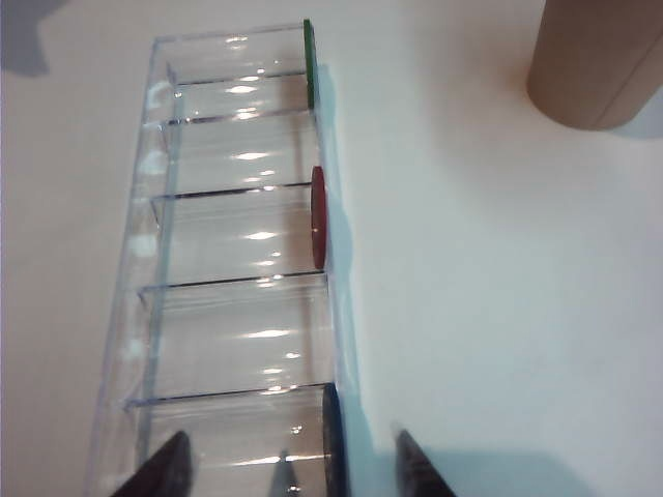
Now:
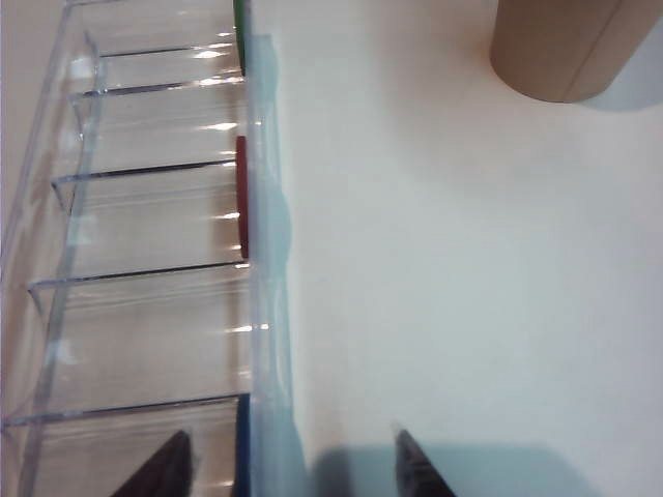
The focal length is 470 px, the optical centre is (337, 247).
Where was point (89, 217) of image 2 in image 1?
[178, 231]
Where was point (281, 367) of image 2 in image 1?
[348, 361]
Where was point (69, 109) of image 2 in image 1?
[157, 135]
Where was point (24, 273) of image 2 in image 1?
[127, 279]
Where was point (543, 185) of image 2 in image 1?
[576, 206]
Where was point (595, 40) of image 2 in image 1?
[624, 79]
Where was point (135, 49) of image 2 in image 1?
[208, 79]
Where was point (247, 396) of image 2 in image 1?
[331, 384]
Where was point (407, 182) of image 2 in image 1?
[453, 202]
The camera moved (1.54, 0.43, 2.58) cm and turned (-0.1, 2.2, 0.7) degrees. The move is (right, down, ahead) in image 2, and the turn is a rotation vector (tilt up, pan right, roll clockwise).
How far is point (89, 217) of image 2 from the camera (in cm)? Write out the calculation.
In image 1: (178, 231)
Lens distortion: small
Without the rotation = (178, 231) rotated by (0.1, -2.2, -0.7) degrees = (157, 232)
Shift in x = 157 - 89 = 68 px
Pixels from centre = 157 - 337 = -180 px
Depth = (focal length * move right - pixels from centre * move ahead) / shift = (470 * 1.54 - (-180) * 2.58) / 68 = (723.8 - (-464.4)) / 68 = 1188.2 / 68 = 17.5 cm
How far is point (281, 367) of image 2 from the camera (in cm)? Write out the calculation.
In image 1: (348, 361)
Lens distortion: small
Without the rotation = (348, 361) rotated by (0.1, -2.2, -0.7) degrees = (331, 360)
Shift in x = 331 - 281 = 50 px
Pixels from centre = 331 - 337 = -6 px
Depth = (focal length * move right - pixels from centre * move ahead) / shift = (470 * 1.54 - (-6) * 2.58) / 50 = (723.8 - (-15.48)) / 50 = 739.28 / 50 = 14.8 cm
